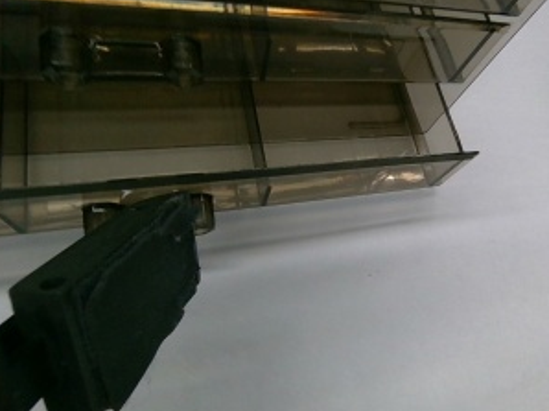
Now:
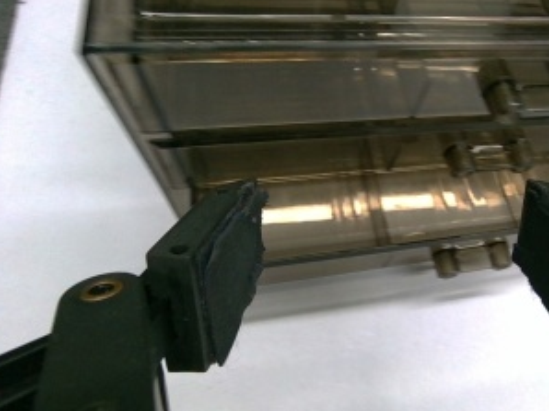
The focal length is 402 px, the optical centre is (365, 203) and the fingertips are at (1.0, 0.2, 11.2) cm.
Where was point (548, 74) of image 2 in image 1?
out of view
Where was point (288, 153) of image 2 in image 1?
out of view
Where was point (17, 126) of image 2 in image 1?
out of view
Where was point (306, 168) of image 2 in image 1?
out of view
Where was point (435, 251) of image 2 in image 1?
[85, 207]
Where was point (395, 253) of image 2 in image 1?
[29, 204]
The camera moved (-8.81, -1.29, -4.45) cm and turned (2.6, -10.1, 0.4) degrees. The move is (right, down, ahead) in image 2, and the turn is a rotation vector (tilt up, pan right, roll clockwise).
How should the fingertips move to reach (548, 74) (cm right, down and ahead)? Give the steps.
Match in image 1: out of view, so can't triangulate
Estimated depth ~ 12.1 cm
Right of the camera = (x - centre x) * depth / focal length = (548 - 365) * 12.1 / 402 = 5.5 cm
Down from the camera = (y - centre y) * depth / focal length = (74 - 203) * 12.1 / 402 = -3.9 cm
From the fingertips = (right, down, depth) - fingertips = (5.5, -3.9, 12.1) - (1.0, 0.2, 11.2) = (4.5, -4.1, 0.9) cm
Would closing now pinch that exact spot? no
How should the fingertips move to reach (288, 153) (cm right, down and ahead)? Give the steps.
Match in image 1: out of view, so can't triangulate
Estimated depth ~ 13.4 cm
Right of the camera = (x - centre x) * depth / focal length = (288 - 365) * 13.4 / 402 = -2.6 cm
Down from the camera = (y - centre y) * depth / focal length = (153 - 203) * 13.4 / 402 = -1.7 cm
From the fingertips = (right, down, depth) - fingertips = (-2.6, -1.7, 13.4) - (1.0, 0.2, 11.2) = (-3.6, -1.9, 2.2) cm
Would closing now pinch that exact spot? no
